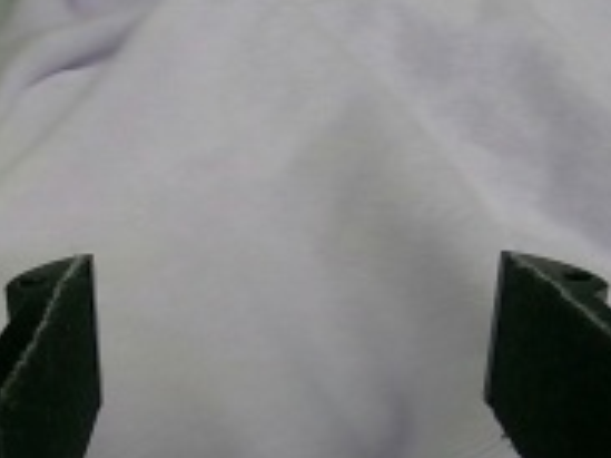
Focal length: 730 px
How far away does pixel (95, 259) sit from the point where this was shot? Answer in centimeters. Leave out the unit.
22.7
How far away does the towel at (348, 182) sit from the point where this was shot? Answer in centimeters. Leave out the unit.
24.9
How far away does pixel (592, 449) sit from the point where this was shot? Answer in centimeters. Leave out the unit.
8.3
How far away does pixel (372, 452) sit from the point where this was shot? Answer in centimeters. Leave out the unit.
18.7
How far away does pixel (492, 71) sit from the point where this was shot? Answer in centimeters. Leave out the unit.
28.6
